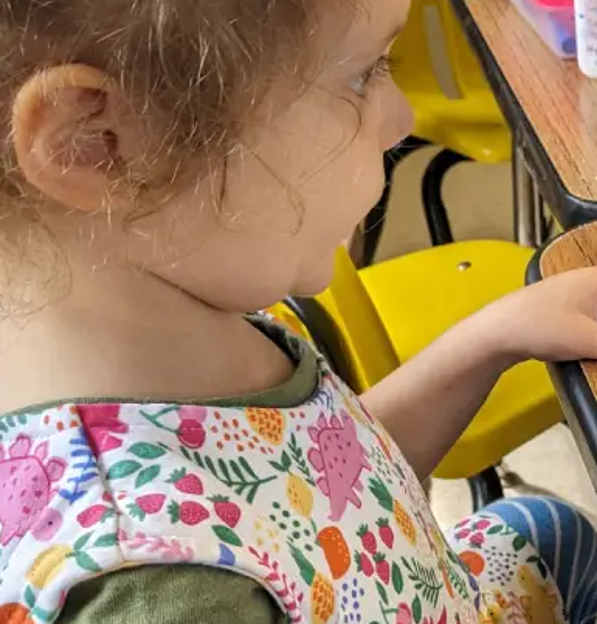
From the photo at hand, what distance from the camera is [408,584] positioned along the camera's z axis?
25.8 inches

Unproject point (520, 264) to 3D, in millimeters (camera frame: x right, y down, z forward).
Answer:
(266, -56, 1346)

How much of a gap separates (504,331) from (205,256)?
31 centimetres

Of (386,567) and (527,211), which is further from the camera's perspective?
(527,211)

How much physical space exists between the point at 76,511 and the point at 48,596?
4 centimetres

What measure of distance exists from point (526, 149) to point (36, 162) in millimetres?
608

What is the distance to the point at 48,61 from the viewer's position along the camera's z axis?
0.50 m

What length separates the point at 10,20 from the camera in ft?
1.61

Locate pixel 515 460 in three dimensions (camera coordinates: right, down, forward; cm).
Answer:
(33, 23, 171)

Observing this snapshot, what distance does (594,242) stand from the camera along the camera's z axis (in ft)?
2.75

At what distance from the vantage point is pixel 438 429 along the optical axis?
0.90 metres

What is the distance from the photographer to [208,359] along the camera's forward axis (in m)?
0.64

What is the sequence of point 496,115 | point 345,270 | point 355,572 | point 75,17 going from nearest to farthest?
1. point 75,17
2. point 355,572
3. point 345,270
4. point 496,115

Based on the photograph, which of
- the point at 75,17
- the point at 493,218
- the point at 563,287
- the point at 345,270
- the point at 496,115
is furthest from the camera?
the point at 493,218

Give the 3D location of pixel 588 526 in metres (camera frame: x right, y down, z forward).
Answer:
(0.24, 0.18, 0.93)

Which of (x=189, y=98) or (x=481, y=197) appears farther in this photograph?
(x=481, y=197)

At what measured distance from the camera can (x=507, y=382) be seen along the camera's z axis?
1.20m

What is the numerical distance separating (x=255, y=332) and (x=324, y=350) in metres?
0.29

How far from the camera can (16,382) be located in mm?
624

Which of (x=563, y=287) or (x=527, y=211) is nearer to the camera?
(x=563, y=287)

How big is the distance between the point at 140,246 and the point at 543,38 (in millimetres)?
739

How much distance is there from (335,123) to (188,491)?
8.0 inches

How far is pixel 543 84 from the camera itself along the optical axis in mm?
1098
